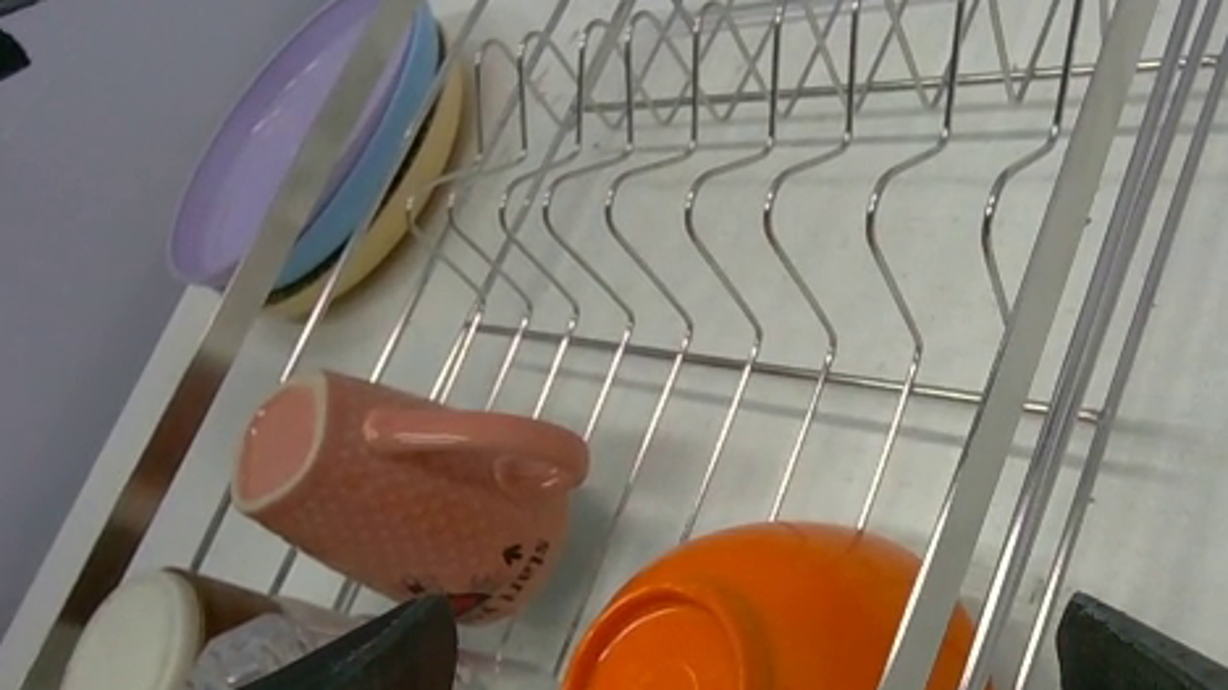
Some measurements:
Suppose I mirror this picture across its vertical axis. Would the pink mug then appear on the right or left?
Options: right | left
Answer: right
If the gripper is at the image centre, which way, left or right, must it move in the image to reach the pink mug?
Options: left | right
Answer: left
